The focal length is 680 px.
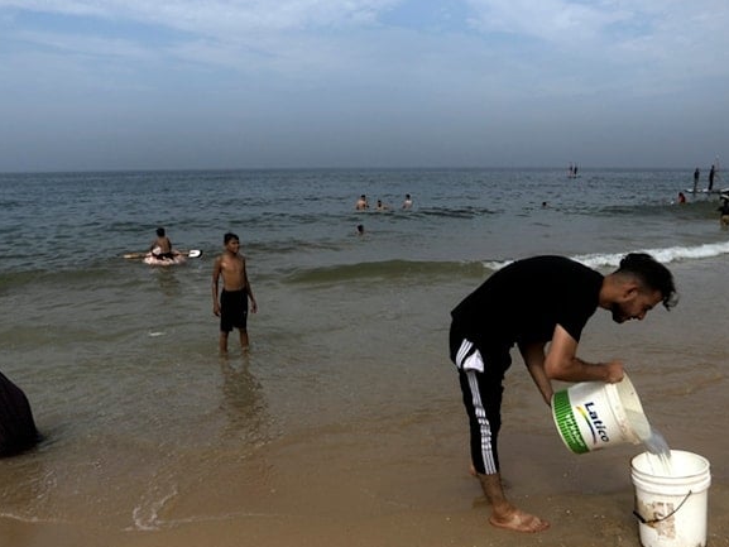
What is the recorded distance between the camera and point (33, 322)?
35.8ft

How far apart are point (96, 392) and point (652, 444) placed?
560 centimetres

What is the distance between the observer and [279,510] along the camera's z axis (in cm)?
428

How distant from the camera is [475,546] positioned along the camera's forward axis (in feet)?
12.1

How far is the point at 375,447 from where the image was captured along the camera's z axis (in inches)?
210

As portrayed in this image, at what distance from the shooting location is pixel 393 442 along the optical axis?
5.42m

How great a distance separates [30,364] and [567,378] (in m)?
7.12

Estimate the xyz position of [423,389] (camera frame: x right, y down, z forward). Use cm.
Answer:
(60, 118, 682)

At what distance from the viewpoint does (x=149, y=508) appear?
14.3 feet

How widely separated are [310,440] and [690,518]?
9.97ft

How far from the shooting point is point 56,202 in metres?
43.5

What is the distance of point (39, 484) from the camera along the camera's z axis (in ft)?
15.9

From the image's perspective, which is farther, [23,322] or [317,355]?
[23,322]

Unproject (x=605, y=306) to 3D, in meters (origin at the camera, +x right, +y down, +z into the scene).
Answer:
(1.22, 0.17, 3.46)

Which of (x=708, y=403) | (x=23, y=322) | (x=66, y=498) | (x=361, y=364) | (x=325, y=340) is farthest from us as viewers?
(x=23, y=322)

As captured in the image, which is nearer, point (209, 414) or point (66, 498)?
point (66, 498)

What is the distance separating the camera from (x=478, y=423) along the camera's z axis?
3.85m

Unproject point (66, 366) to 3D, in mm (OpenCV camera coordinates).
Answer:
(-3561, 1125, 8093)

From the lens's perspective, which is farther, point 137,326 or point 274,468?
point 137,326

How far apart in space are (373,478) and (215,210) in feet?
109

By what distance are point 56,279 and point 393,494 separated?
44.0ft

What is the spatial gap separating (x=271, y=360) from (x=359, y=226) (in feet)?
51.9

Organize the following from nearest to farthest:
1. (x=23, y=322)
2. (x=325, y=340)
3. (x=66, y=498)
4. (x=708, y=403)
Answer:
(x=66, y=498)
(x=708, y=403)
(x=325, y=340)
(x=23, y=322)
